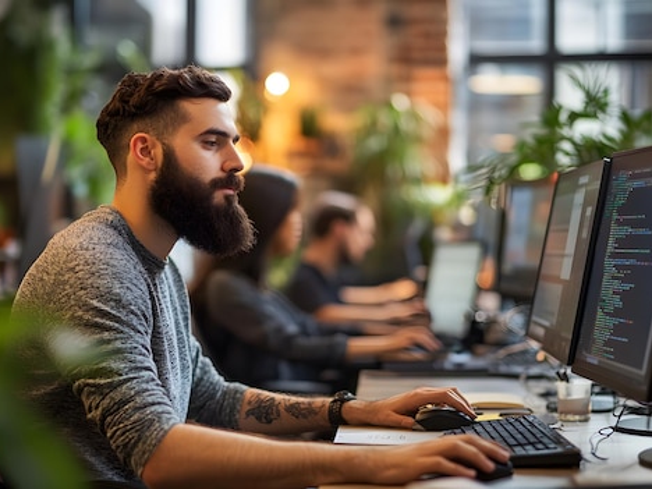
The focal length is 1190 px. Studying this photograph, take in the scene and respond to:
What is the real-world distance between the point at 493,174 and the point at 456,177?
1.24 ft

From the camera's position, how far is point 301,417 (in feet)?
6.96

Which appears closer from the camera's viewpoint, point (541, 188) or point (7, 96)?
point (541, 188)

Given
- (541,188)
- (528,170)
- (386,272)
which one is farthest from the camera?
(386,272)

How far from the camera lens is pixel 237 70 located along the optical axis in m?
8.39

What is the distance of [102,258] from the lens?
1.79m

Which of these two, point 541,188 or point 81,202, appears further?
point 81,202

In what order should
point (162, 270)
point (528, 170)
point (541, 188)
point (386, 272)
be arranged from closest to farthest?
point (162, 270), point (541, 188), point (528, 170), point (386, 272)

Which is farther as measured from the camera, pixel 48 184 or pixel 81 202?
pixel 81 202

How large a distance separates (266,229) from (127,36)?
18.6ft

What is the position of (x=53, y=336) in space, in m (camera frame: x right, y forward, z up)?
(-0.24, 1.07, -0.08)

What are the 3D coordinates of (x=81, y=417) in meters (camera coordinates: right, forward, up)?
(-0.38, 1.84, -0.27)

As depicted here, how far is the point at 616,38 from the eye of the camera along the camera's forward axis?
28.7 feet

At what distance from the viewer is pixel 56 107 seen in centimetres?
851

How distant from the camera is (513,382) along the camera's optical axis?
2.92m

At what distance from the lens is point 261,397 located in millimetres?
2226

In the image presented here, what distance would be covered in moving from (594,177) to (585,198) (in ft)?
0.25

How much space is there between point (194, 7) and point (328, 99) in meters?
1.50

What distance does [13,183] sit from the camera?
27.9ft

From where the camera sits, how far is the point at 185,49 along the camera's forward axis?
900 cm

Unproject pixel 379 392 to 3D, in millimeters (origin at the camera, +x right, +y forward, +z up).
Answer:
(122, 2735, -337)

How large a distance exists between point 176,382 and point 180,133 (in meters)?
0.42

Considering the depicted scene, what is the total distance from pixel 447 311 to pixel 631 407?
2.50 meters
